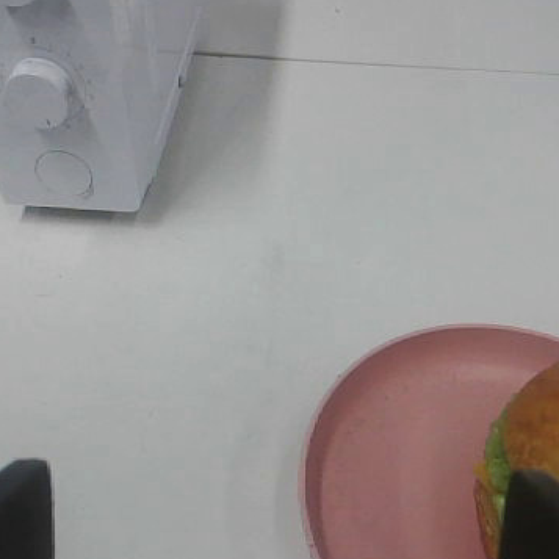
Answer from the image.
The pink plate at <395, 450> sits thirty centimetres from the gripper's fingertips.
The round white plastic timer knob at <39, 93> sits thirty-eight centimetres from the gripper's fingertips.
